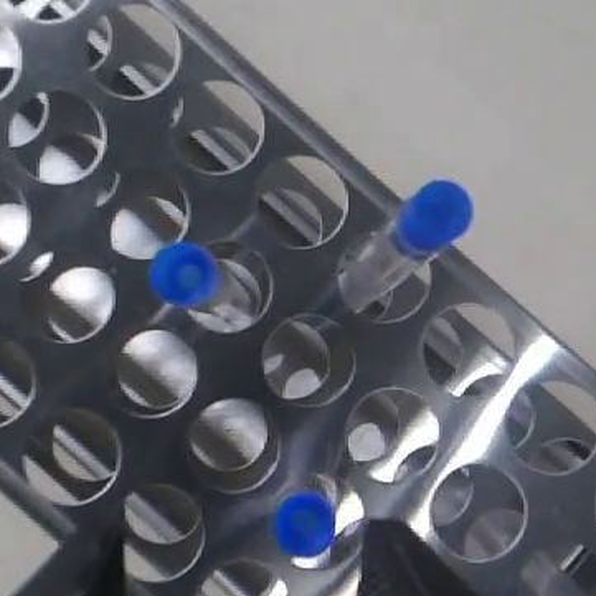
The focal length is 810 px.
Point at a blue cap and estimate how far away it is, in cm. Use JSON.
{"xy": [187, 273], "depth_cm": 15.3}
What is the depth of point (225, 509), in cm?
18.5
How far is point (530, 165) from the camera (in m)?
0.282
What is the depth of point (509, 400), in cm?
18.8
